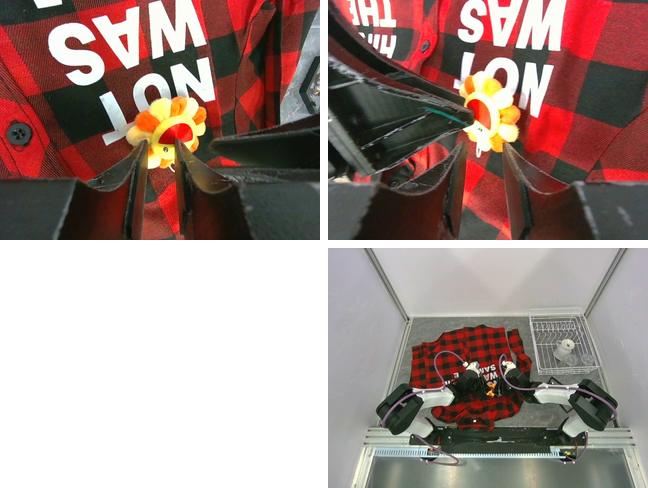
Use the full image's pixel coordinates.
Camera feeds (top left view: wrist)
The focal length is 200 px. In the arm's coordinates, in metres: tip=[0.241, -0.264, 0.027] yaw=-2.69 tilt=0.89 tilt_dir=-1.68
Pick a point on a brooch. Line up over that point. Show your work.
Brooch: at (167, 131)
Where the gripper would land: (160, 145)
Gap right in the image: about 0.003 m
Gap up in the image: about 0.012 m
Image right, in the arm's axes = (cos(yaw), sin(yaw)) = (cos(-2.69), sin(-2.69)) = (-0.900, -0.436)
Image up, in the arm's axes = (-sin(yaw), cos(yaw)) = (0.436, -0.900)
Move = gap right * image right + gap up * image up = 0.003 * (-0.900, -0.436) + 0.012 * (0.436, -0.900) = (0.003, -0.012) m
Goal = tip + move = (0.241, -0.264) + (0.003, -0.012) = (0.244, -0.276) m
Distance to move = sqrt(0.003^2 + (-0.012)^2) = 0.012 m
Lined up to begin with (within 0.02 m)? 0.012 < 0.02, so yes
